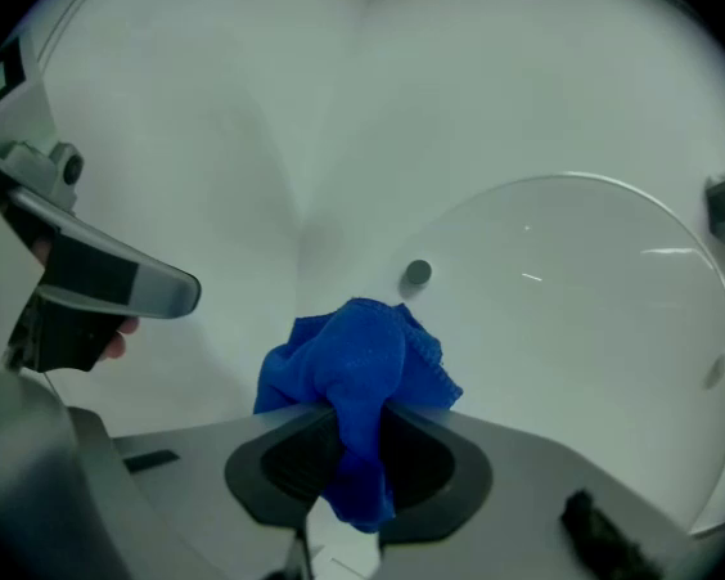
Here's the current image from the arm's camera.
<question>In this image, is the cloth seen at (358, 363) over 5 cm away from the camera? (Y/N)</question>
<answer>Y</answer>
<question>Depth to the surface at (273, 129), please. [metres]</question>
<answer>0.399</answer>
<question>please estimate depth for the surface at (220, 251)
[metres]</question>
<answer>0.392</answer>
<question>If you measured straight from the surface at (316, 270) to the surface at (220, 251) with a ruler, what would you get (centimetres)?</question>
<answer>24.8</answer>
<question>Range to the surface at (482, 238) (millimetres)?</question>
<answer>327</answer>
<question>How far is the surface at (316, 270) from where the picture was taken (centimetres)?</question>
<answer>52.6</answer>
